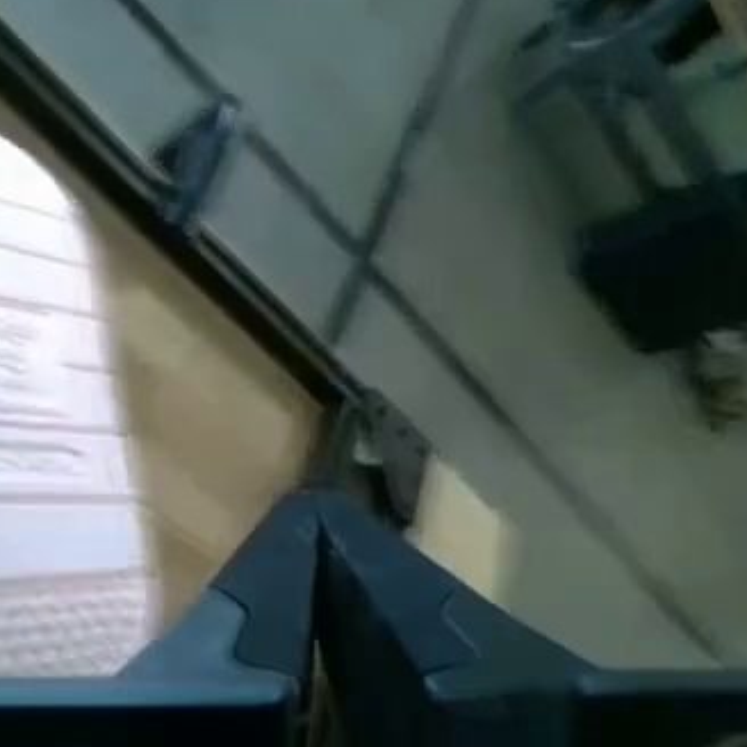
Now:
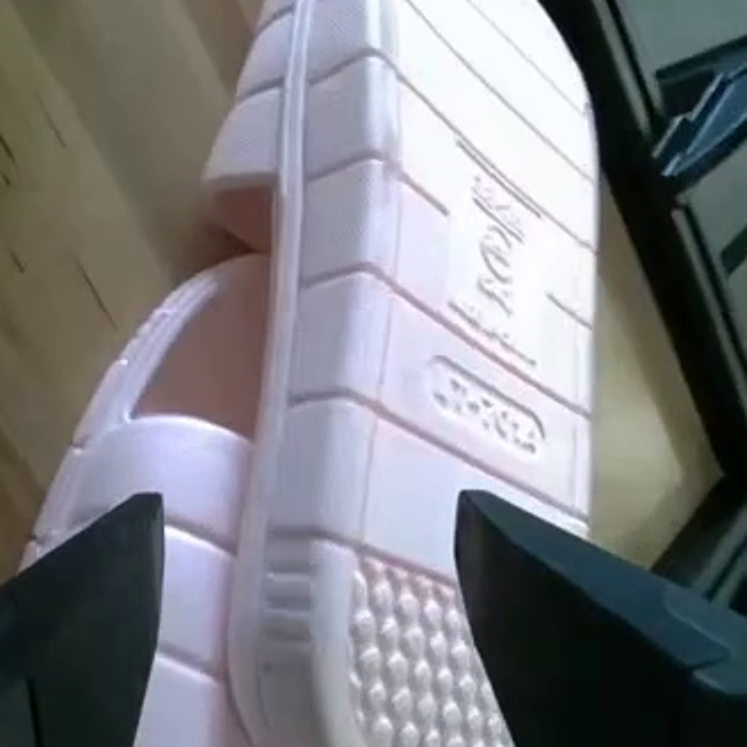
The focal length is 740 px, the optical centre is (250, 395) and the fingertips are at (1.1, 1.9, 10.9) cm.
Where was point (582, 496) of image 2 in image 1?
[132, 486]
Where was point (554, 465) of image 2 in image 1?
[96, 475]
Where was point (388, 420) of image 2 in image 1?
out of view
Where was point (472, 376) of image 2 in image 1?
[5, 444]
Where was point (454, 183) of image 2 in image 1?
out of view
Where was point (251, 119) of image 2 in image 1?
out of view
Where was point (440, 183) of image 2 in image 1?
out of view
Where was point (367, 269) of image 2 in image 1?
out of view
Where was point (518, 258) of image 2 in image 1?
[28, 350]
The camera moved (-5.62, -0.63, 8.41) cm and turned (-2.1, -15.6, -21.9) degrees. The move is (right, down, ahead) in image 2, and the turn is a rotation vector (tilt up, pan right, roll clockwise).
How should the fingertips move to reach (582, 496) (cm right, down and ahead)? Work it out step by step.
Match in image 1: (132, 486)
Lens distortion: small
Without the rotation = (132, 486) rotated by (2.1, 15.6, 21.9) degrees = (310, 446)
Disparity in x = 310 - 582 = -272 px
Pixels from centre = 310 - 250 = 60 px
Depth = (focal length * move right - pixels from centre * move ahead) / disparity = (740 * (-5.62) - 60 * 8.41) / (-272) = (-4158.8 - 504.6) / (-272) = -4663.4 / (-272) = 17.1 cm
Right of the camera = (x - centre x) * depth / focal length = (582 - 250) * 17.1 / 740 = 7.7 cm
Down from the camera = (y - centre y) * depth / focal length = (496 - 395) * 17.1 / 740 = 2.3 cm
From the fingertips = (right, down, depth) - fingertips = (7.7, 2.3, 17.1) - (1.1, 1.9, 10.9) = (6.6, 0.4, 6.2) cm
If I closed now, would that point be between the fingertips? no
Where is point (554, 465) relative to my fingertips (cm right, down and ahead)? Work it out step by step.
Match in image 1: (96, 475)
Lens distortion: small
Without the rotation = (96, 475) rotated by (2.1, 15.6, 21.9) degrees = (282, 423)
Disparity in x = 282 - 554 = -272 px
Pixels from centre = 282 - 250 = 32 px
Depth = (focal length * move right - pixels from centre * move ahead) / disparity = (740 * (-5.62) - 32 * 8.41) / (-272) = (-4158.8 - 269.12) / (-272) = -4427.92 / (-272) = 16.3 cm
Right of the camera = (x - centre x) * depth / focal length = (554 - 250) * 16.3 / 740 = 6.7 cm
Down from the camera = (y - centre y) * depth / focal length = (465 - 395) * 16.3 / 740 = 1.5 cm
From the fingertips = (right, down, depth) - fingertips = (6.7, 1.5, 16.3) - (1.1, 1.9, 10.9) = (5.6, -0.4, 5.4) cm
If I closed now, would that point be between the fingertips? no
